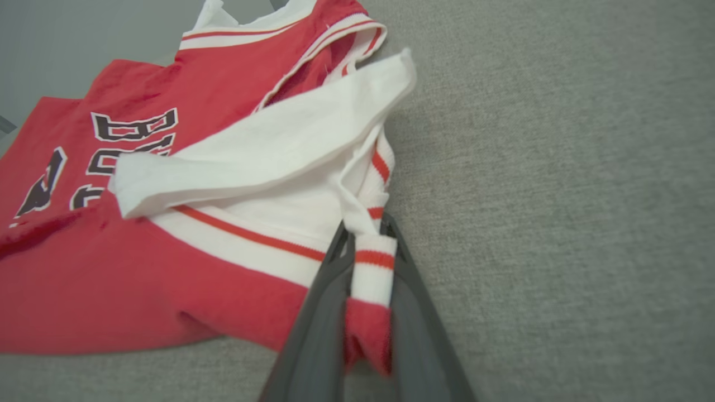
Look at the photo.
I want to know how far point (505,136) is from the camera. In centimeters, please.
10.8
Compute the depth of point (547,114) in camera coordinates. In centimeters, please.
10.8
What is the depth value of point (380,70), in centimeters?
10.2
